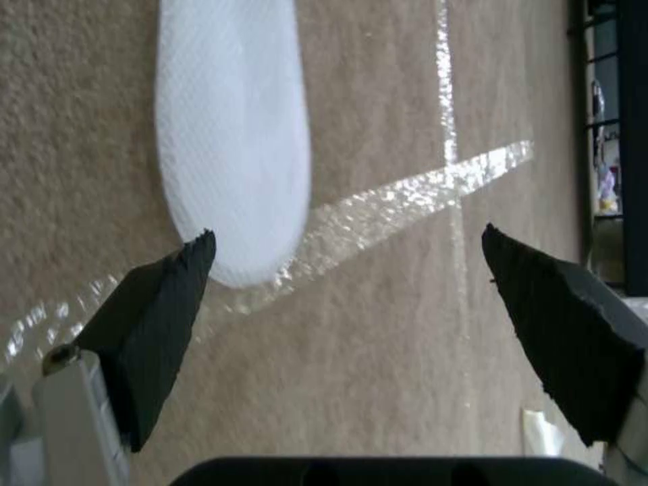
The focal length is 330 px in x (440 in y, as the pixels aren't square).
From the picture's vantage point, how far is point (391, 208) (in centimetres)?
33.1

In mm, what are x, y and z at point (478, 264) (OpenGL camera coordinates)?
(247, -23, -532)

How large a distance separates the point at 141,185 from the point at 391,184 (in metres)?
0.236

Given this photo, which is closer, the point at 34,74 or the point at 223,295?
the point at 34,74

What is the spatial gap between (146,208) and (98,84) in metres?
0.046

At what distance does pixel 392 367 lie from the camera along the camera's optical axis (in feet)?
1.085

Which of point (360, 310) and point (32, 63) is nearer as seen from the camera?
point (32, 63)

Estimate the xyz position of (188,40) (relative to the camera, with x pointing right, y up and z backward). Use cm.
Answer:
(-7.3, 8.1, -17.1)

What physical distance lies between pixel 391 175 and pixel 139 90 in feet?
0.774

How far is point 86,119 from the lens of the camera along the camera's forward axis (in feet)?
0.473

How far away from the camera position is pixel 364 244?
29.7cm

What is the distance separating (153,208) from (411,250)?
0.268 metres

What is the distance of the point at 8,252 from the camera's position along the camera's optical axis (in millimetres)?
125

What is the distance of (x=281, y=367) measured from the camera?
0.222 m

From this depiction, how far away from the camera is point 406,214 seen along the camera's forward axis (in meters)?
0.355

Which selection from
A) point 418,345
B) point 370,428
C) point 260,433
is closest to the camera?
point 260,433

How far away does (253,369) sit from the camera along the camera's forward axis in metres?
0.206

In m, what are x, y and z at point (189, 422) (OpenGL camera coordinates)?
(-0.074, -0.071, -0.175)

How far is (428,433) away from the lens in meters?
0.397

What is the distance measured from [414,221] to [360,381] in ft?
0.493

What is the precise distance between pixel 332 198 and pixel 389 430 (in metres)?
0.188

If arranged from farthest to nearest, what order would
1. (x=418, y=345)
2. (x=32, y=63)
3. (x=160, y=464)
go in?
(x=418, y=345)
(x=160, y=464)
(x=32, y=63)

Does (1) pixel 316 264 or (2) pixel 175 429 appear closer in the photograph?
(2) pixel 175 429
